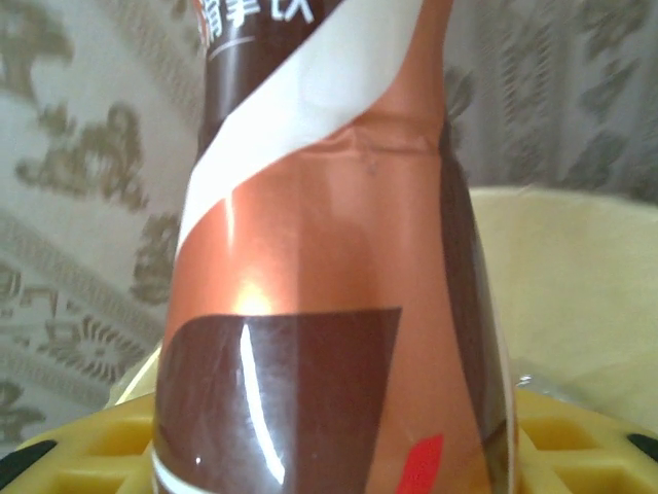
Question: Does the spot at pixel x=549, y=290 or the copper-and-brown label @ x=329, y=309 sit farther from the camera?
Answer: spot at pixel x=549, y=290

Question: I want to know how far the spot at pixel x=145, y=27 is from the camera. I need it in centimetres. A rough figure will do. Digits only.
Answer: 14

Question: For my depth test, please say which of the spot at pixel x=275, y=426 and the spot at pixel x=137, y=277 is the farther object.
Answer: spot at pixel x=137, y=277

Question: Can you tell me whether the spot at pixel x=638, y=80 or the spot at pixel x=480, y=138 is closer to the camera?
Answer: spot at pixel x=480, y=138

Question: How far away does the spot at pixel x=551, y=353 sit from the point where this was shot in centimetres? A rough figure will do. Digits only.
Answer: 22

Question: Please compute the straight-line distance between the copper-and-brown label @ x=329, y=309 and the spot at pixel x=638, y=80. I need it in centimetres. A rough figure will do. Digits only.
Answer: 34

